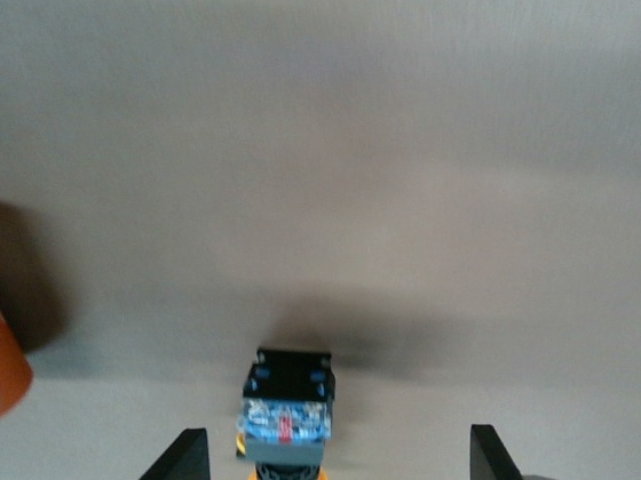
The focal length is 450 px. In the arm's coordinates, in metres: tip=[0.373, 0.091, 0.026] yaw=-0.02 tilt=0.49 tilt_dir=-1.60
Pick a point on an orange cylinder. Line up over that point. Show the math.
Orange cylinder: at (16, 373)
Where the gripper would land: (346, 364)
Offset right in the picture ≈ -0.125 m
Offset up in the picture ≈ 0.018 m, after correcting for the viewing angle (in raw pixels, the point is below the landing spot)
Picture right, in the arm's axes = (cos(yaw), sin(yaw)) = (cos(-0.02), sin(-0.02)) = (1.000, -0.020)
Picture up, in the arm's axes = (-sin(yaw), cos(yaw)) = (0.020, 1.000)
Move = offset right * picture right + offset up * picture up = -0.125 * (1.000, -0.020) + 0.018 * (0.020, 1.000) = (-0.125, 0.020) m
Goal = tip + move = (0.373, 0.091) + (-0.125, 0.020) = (0.248, 0.111) m
Length of the move = sqrt((-0.125)^2 + 0.020^2) = 0.127 m
Lined up to begin with (within 0.02 m)? 0.127 >= 0.02, so no
